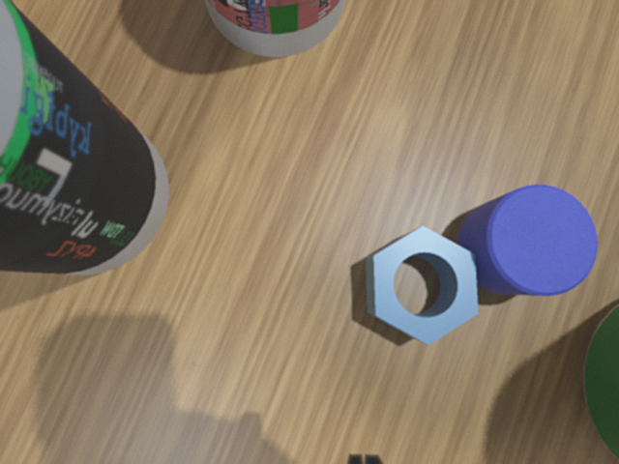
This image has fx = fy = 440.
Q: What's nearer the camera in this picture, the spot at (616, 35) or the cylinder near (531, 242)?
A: The cylinder near (531, 242).
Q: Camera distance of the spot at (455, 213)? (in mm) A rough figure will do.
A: 158 mm.
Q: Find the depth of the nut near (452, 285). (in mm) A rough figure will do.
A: 143 mm.
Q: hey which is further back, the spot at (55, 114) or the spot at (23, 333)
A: The spot at (23, 333).
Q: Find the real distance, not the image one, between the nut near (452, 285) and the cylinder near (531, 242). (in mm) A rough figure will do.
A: 27 mm.
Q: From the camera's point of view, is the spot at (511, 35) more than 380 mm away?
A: No.
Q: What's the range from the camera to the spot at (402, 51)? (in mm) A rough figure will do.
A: 165 mm.
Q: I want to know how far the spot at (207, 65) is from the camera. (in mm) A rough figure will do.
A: 162 mm.
